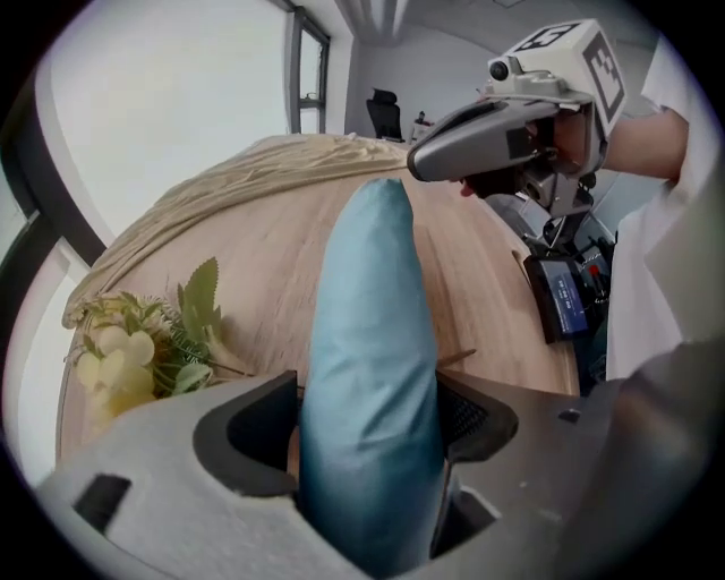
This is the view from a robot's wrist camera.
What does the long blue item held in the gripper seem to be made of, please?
Smooth fabric
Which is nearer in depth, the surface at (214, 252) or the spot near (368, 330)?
The spot near (368, 330).
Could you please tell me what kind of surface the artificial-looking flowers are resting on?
A light wood-look tabletop
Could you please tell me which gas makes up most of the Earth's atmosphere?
Nitrogen
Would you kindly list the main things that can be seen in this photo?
There is a long blue fabric item, yellow flowers with green leaves, a beige cloth, a table, two grippers, a person's arm, a small screen and a black office chair.
